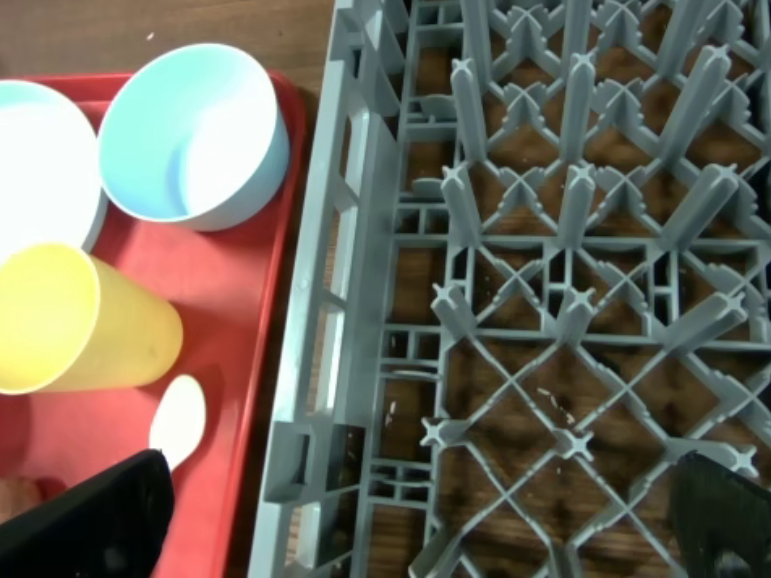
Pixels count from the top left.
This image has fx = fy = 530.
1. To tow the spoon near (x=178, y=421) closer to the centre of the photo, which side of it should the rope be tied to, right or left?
Right.
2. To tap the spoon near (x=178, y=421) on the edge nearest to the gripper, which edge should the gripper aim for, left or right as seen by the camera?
Right.
